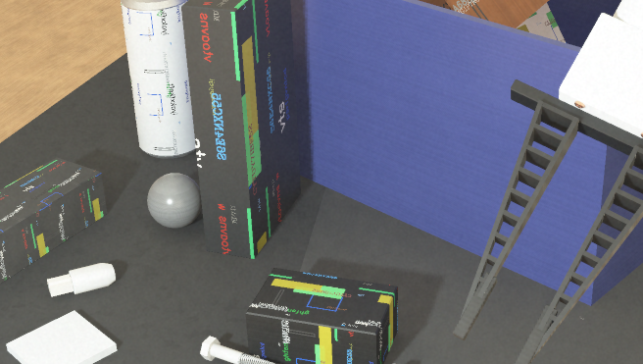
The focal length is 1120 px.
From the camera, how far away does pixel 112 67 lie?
1.072 m

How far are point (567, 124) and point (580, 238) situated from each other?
17.9 cm

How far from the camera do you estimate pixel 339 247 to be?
78.5cm

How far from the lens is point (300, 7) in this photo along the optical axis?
0.799 meters

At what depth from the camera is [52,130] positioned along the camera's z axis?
96.1cm

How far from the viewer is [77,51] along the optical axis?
2.717 metres

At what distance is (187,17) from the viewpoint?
0.698m

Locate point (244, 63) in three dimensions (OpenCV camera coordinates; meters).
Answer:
(-0.049, -0.076, 0.711)

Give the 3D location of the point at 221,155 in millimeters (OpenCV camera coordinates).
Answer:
(-67, -18, 742)

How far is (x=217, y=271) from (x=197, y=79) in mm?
135

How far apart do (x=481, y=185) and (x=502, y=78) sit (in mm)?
83

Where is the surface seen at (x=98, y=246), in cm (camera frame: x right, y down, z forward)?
(-15.9, 4.6, 79.8)

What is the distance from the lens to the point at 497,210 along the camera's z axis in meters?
0.740

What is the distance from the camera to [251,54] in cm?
72.0

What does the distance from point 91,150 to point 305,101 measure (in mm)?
202

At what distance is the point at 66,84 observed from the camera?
255.1cm
